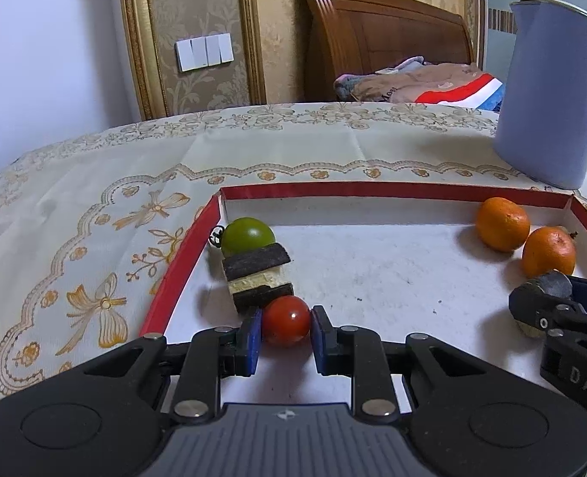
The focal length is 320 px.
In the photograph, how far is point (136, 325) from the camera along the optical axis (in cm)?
17.6

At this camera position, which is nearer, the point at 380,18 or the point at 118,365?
the point at 118,365

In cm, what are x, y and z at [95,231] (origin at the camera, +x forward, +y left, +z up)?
(26.1, 18.7, 0.6)

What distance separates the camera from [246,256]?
0.585 ft

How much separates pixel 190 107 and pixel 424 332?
0.869 metres

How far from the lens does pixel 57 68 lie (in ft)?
1.866

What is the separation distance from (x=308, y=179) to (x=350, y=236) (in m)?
0.100

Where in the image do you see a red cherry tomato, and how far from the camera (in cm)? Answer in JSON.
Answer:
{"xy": [286, 320], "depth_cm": 14.1}

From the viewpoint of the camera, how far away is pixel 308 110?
49.3cm

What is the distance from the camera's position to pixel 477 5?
1.927m

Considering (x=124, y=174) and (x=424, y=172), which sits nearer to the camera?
(x=424, y=172)

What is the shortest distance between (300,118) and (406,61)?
1.166 metres

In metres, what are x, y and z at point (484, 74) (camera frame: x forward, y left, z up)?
(1.446, -1.128, 0.955)

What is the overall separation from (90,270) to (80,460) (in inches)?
8.73

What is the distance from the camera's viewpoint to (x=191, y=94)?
0.808 metres

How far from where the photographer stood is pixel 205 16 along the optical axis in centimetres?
71.7

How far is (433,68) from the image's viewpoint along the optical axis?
1252 millimetres

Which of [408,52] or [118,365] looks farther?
[408,52]
